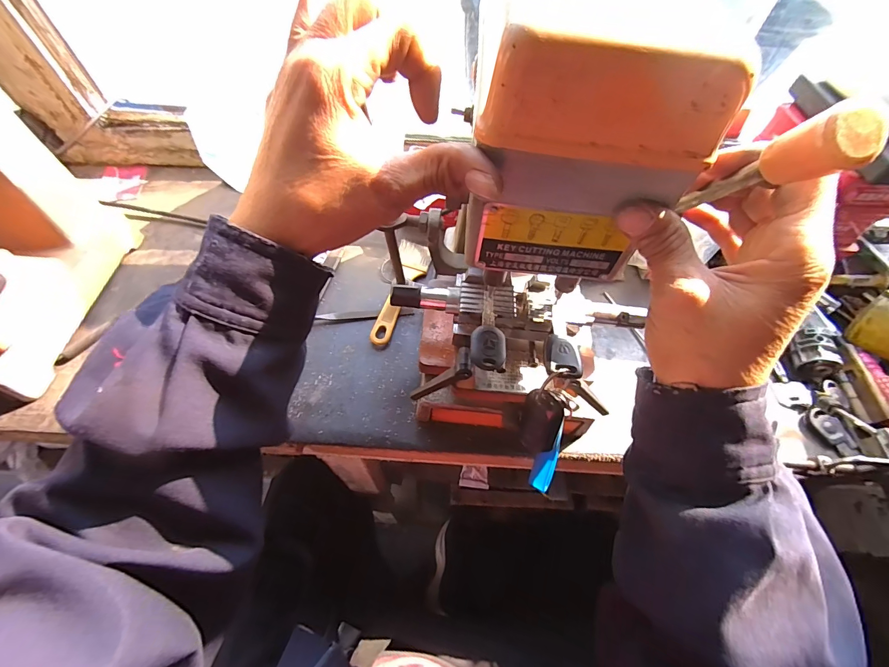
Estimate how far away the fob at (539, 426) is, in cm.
30.9
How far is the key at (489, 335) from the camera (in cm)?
28.7
